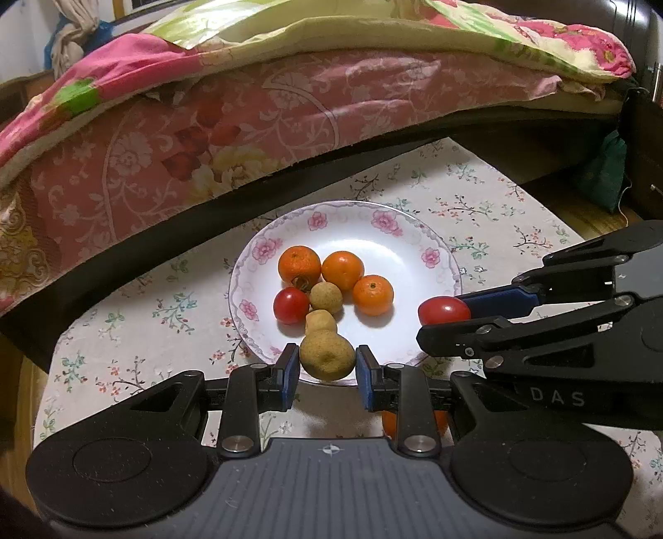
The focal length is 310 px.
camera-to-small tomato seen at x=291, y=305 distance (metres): 0.225
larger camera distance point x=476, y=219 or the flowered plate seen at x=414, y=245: point x=476, y=219
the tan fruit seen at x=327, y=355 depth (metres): 0.145
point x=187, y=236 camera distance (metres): 0.292
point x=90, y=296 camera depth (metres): 0.263
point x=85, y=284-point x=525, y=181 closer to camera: point x=85, y=284
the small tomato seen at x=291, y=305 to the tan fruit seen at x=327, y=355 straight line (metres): 0.086
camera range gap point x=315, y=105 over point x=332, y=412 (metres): 0.075
